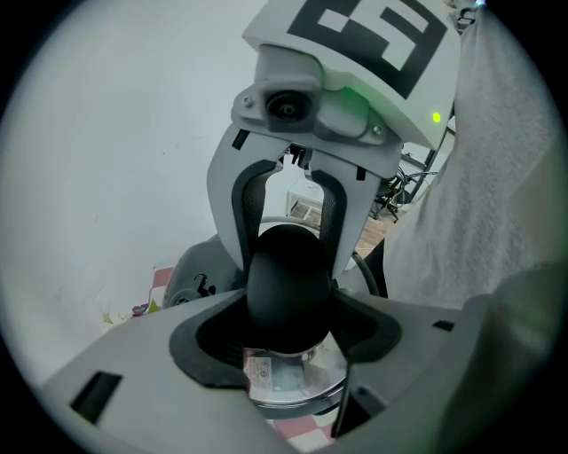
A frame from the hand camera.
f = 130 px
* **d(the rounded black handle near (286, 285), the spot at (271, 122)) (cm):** 10.0
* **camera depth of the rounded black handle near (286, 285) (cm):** 7.9
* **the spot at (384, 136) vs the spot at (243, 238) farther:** spot at (243, 238)
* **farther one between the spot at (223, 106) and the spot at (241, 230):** spot at (223, 106)
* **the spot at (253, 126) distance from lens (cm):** 7.7
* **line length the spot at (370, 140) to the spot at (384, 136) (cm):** 1.2
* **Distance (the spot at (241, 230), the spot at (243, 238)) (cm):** 0.8
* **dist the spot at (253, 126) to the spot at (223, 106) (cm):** 48.8
